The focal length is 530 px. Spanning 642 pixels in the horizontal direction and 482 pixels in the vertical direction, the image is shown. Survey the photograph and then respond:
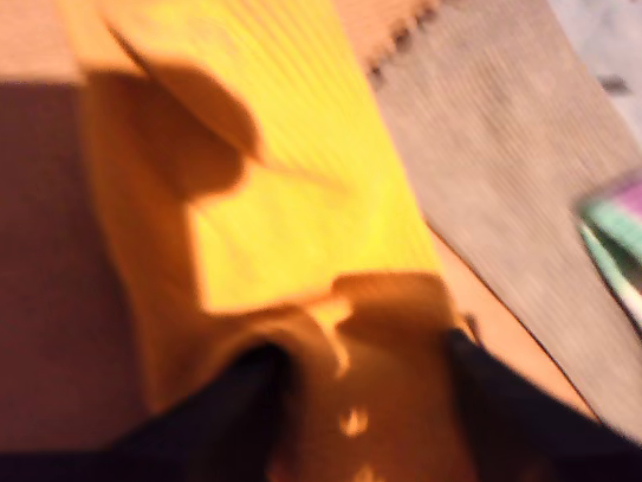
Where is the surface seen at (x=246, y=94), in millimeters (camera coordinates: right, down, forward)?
(-16, -31, 115)

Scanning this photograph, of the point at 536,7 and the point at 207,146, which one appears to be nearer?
the point at 207,146

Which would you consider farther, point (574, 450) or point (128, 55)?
point (128, 55)

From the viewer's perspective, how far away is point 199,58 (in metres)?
0.113

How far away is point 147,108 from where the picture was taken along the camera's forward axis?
118 mm

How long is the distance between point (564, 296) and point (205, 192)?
12.5cm

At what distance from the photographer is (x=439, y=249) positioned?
165 millimetres

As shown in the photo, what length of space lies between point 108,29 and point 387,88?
8.0cm

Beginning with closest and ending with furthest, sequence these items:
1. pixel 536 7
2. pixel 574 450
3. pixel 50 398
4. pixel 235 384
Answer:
pixel 574 450, pixel 235 384, pixel 50 398, pixel 536 7

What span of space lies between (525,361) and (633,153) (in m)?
0.088

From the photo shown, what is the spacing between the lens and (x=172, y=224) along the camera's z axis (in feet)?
0.376

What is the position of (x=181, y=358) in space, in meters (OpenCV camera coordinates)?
(-0.029, 0.024, 0.112)

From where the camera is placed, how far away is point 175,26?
0.378ft

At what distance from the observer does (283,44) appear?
0.127 metres

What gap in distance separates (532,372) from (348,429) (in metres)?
0.089

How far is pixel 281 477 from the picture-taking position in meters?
0.111

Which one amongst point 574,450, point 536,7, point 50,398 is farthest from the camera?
point 536,7

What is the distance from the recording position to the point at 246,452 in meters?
0.102

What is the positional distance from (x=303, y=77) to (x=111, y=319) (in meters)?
0.076

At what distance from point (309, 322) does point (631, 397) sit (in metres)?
0.139

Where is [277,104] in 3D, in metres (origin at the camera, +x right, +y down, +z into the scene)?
(-0.010, -0.030, 0.118)

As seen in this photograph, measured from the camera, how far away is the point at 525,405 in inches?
3.60

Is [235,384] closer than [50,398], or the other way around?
[235,384]
